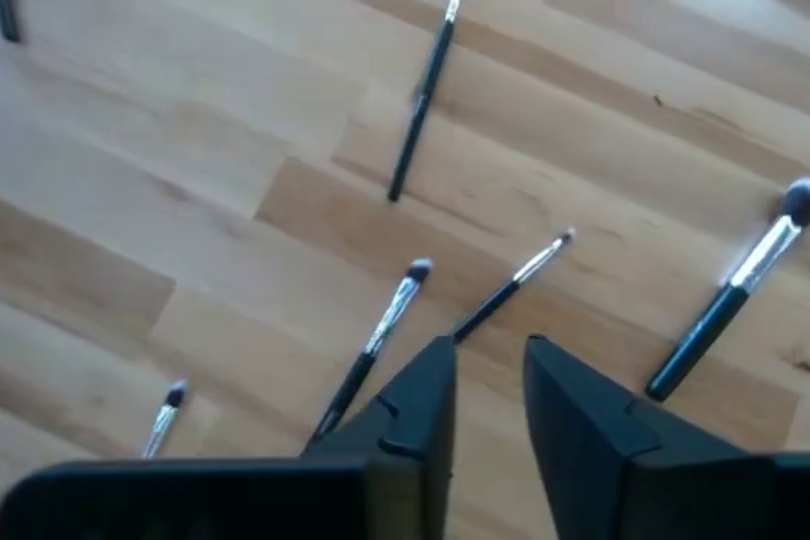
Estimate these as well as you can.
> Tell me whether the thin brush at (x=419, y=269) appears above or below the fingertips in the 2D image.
above
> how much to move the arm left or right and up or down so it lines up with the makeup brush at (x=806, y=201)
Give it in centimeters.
17.6cm to the right / 0.1cm up
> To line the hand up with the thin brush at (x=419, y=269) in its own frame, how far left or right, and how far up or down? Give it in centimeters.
2.7cm to the left / 3.0cm down
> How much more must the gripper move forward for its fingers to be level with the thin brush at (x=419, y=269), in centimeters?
13.4cm
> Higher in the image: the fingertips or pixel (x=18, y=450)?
the fingertips
